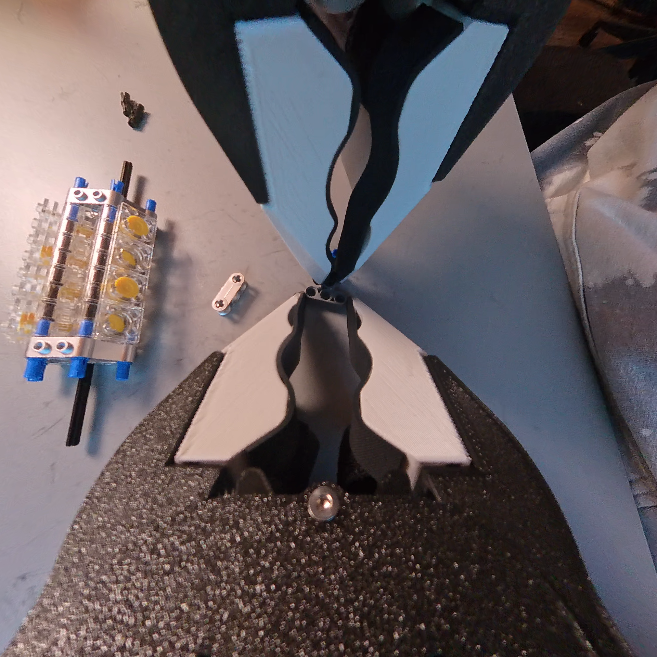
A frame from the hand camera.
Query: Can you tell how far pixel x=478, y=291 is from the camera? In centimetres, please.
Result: That's 16.7 centimetres.
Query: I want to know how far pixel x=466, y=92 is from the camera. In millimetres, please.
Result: Its depth is about 74 millimetres.
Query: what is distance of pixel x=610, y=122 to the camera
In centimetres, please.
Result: Estimated at 20.7 centimetres.
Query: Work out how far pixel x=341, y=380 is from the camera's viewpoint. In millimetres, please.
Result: The depth is 145 millimetres.
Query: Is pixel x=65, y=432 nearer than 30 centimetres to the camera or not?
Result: yes
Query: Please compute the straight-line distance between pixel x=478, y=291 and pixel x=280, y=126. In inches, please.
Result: Approximately 5.7 inches.
